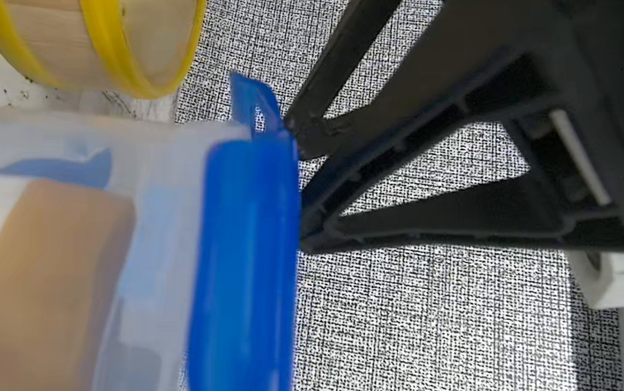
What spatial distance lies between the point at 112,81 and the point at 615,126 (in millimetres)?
201

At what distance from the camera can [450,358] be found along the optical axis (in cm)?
49.0

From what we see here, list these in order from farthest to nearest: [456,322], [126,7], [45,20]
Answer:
[456,322]
[126,7]
[45,20]

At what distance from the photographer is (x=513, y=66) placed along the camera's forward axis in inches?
3.44

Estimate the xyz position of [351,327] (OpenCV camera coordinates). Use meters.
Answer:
(0.037, 0.129, 0.492)

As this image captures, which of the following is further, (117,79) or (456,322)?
(456,322)

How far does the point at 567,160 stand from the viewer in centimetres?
10.6

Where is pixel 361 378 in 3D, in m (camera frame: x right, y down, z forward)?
(0.047, 0.173, 0.476)

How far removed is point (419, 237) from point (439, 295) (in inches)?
16.22

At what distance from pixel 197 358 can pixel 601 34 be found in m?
0.077

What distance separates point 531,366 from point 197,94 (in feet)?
1.491

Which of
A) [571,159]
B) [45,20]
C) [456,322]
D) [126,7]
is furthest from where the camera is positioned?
[456,322]

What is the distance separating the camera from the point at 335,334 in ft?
1.600

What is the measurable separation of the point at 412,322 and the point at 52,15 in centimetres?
42.6

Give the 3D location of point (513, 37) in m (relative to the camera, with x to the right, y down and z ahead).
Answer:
(0.030, -0.022, 0.077)

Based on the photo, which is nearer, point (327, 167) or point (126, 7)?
point (327, 167)

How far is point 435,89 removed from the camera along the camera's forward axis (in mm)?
89

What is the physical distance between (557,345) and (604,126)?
48.2 centimetres

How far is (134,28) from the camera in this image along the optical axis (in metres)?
0.216

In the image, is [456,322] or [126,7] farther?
[456,322]

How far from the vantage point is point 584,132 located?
87mm

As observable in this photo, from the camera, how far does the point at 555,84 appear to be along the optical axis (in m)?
0.082

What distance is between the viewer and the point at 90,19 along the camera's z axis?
0.610 feet
